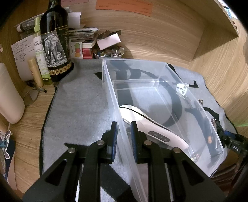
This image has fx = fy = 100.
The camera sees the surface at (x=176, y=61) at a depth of 42.8 cm.
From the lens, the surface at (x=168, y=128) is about 18.2 cm away.
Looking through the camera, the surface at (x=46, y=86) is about 22.0 cm away.
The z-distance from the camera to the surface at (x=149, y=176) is 4.6 cm.
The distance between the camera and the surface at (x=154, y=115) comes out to 20.0 cm.
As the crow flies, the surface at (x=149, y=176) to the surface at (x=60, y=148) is 15.2 cm.
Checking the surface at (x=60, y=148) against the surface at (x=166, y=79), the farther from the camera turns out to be the surface at (x=166, y=79).
